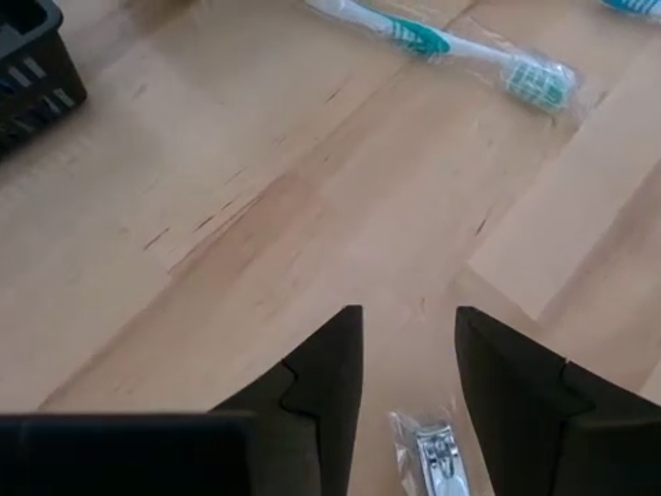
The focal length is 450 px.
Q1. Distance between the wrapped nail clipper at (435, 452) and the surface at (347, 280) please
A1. roughly 7.9 centimetres

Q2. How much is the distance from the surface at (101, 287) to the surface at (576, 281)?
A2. roughly 21.3 centimetres

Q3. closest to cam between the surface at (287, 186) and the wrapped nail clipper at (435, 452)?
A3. the wrapped nail clipper at (435, 452)

